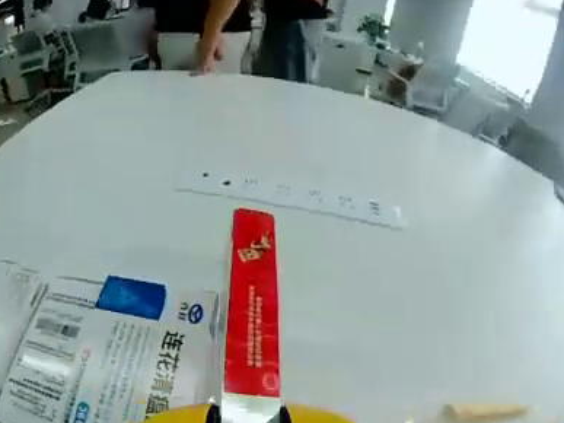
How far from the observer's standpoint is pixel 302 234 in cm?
35.0

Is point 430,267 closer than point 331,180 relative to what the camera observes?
Yes

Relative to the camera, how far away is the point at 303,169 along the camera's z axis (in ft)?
1.519

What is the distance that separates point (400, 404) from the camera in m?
0.211

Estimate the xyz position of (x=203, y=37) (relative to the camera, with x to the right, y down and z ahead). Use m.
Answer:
(-0.232, -0.586, 0.877)

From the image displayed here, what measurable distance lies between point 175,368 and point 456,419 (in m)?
0.246

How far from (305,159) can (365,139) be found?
19.6 cm

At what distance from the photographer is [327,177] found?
1.503 ft

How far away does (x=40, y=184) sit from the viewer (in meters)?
0.345

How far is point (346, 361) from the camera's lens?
0.236 meters

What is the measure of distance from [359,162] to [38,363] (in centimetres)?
51.7

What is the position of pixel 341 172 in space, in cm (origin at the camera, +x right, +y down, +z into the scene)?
(9.4, -6.2, 47.9)

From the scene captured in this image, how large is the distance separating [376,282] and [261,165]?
23.6cm

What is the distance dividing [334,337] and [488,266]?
0.304 meters

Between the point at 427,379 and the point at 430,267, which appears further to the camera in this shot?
the point at 430,267

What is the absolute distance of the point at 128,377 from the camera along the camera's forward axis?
0.134 metres

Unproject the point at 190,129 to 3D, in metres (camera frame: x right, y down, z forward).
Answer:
(-0.157, -0.151, 0.518)

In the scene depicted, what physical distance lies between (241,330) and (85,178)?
36.5 cm

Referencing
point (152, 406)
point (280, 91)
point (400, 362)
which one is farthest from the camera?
point (280, 91)

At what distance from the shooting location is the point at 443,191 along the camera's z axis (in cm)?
52.4

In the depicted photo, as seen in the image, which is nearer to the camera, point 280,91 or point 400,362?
point 400,362

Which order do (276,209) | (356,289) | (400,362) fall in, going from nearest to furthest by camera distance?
(400,362) → (356,289) → (276,209)

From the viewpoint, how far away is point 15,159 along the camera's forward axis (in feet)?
1.286
